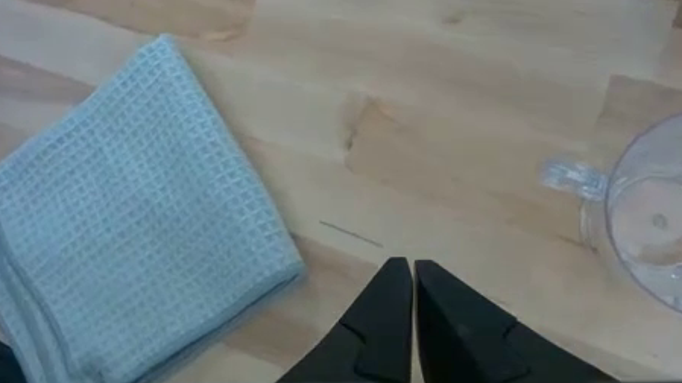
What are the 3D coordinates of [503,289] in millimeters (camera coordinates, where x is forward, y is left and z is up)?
(248, -84, -50)

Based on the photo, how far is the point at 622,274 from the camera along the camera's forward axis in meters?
0.231

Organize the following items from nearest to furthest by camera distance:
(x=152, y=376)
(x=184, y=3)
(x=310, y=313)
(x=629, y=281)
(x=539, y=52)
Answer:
(x=629, y=281) → (x=539, y=52) → (x=310, y=313) → (x=152, y=376) → (x=184, y=3)

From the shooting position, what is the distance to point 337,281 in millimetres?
278

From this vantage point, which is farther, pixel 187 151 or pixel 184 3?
pixel 184 3

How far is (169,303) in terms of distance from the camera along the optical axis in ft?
0.979

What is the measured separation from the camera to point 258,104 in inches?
12.07

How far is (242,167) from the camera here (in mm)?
284

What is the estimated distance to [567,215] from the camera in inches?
9.51

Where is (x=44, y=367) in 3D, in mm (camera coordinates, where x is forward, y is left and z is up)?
(325, 187, -111)

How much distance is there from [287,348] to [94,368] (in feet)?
0.407

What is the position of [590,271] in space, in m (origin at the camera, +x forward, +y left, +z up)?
(0.235, -0.123, -0.039)

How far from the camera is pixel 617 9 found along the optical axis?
0.244 meters

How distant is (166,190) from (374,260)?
0.431 ft

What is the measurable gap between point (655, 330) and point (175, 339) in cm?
25.6

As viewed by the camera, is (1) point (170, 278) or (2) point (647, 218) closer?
(2) point (647, 218)

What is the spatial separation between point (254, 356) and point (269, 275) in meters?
0.057

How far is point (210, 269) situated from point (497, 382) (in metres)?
0.246

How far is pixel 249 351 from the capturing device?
0.291m

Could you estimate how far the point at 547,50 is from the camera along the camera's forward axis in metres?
0.253

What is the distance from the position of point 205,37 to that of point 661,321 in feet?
1.001

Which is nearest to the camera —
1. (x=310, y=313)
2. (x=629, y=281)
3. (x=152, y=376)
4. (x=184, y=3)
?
(x=629, y=281)

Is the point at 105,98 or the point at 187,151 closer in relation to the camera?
the point at 187,151
